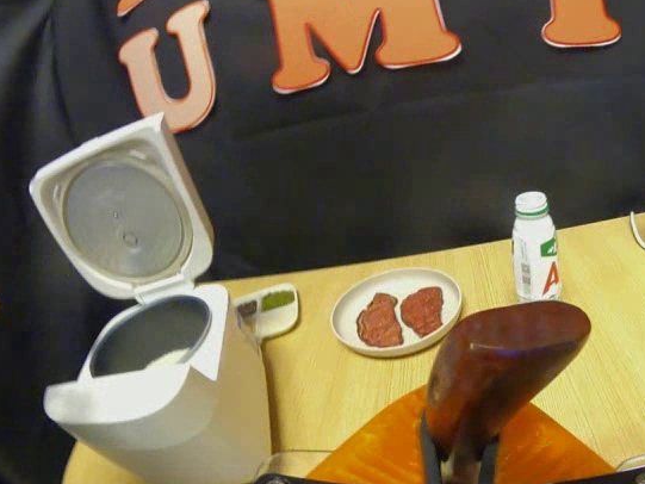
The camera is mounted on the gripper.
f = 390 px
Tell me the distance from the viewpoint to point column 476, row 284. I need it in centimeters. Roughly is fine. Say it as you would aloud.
Fifty-seven centimetres
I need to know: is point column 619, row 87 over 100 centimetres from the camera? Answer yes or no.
No
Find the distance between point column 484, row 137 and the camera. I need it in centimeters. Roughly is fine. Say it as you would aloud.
Sixty-one centimetres
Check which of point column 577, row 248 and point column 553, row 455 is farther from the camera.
Point column 577, row 248
